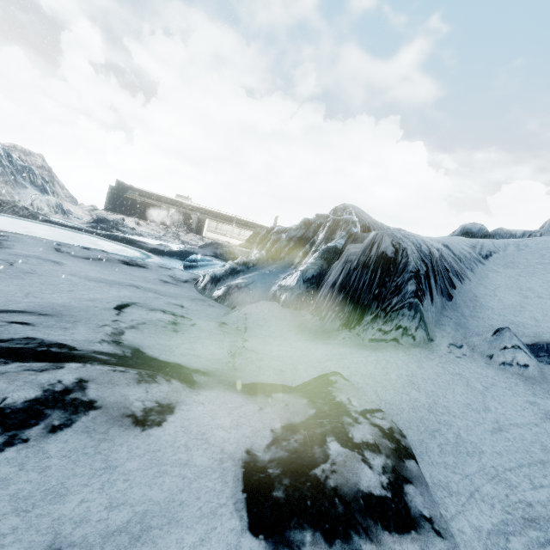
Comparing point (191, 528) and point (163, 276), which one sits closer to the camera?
point (191, 528)

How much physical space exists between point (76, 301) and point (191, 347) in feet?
9.36

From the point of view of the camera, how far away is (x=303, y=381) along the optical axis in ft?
13.2

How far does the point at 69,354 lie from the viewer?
10.1 ft

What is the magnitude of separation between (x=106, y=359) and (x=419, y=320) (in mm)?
4989

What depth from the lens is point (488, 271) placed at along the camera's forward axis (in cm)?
805

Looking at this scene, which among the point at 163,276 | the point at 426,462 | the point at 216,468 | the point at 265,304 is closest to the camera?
the point at 216,468

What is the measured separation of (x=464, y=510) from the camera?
7.57 ft

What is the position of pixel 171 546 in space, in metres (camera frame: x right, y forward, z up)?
(-0.63, 1.67, -1.66)

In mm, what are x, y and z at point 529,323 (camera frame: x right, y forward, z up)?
(5006, 5402, -954)

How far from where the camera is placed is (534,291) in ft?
22.2

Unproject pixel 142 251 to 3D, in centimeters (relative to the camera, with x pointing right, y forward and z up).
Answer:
(-835, 1730, 149)

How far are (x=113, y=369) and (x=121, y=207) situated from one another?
4286cm

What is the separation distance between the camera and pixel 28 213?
17766 millimetres

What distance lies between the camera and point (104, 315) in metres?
5.13

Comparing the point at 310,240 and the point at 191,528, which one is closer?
the point at 191,528

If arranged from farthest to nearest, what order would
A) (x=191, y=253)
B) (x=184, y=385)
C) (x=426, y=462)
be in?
(x=191, y=253), (x=184, y=385), (x=426, y=462)

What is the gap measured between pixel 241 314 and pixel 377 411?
4.70 metres

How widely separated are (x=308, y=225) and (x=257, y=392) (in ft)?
28.7

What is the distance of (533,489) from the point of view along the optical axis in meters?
2.44

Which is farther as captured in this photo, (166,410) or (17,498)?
(166,410)

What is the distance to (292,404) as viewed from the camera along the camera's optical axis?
334 centimetres

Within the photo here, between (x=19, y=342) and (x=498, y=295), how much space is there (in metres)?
9.13
